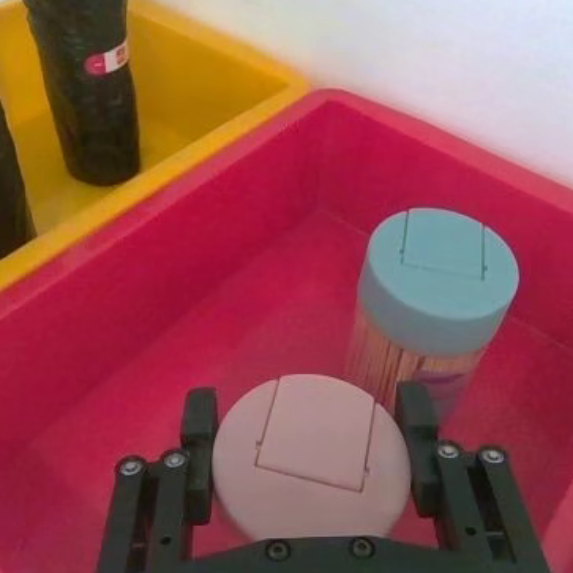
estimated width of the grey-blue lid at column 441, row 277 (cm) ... 4.5
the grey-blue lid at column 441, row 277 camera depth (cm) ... 19.3
